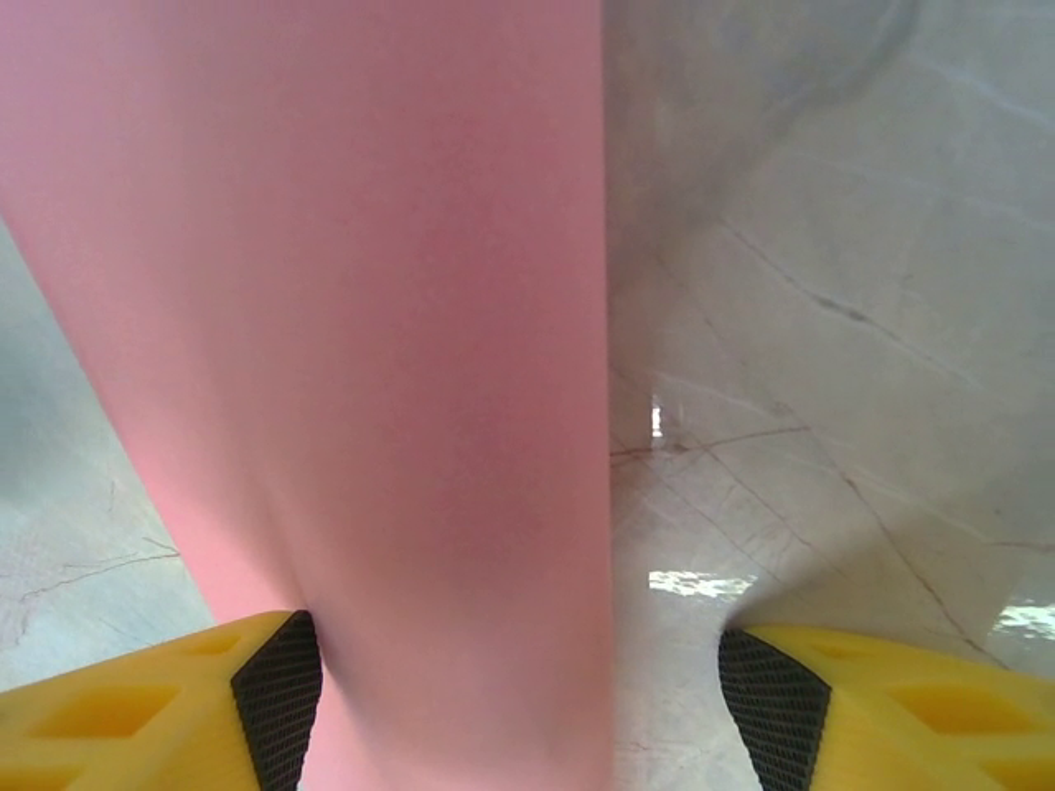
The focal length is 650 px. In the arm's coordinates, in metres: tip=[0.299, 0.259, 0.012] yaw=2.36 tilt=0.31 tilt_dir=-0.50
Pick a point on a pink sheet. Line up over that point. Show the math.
Pink sheet: pixel (309, 223)
Going straight down, the gripper lands at: (539, 616)
Offset right in the image ≈ -0.027 m
Offset up in the image ≈ 0.057 m
Image right, in the arm's axes = (cos(yaw), sin(yaw)) = (cos(2.36), sin(2.36)) = (-0.710, 0.704)
Image up, in the arm's axes = (-sin(yaw), cos(yaw)) = (-0.704, -0.710)
Move = offset right × image right + offset up × image up = -0.027 × (-0.710, 0.704) + 0.057 × (-0.704, -0.710) = (-0.021, -0.059) m
Goal = tip + move = (0.299, 0.259) + (-0.021, -0.059) = (0.278, 0.200) m
Distance to move = √((-0.021)² + (-0.059)²) = 0.063 m
Lined up to begin with (within 0.02 m)? 0.063 ≥ 0.02, so no
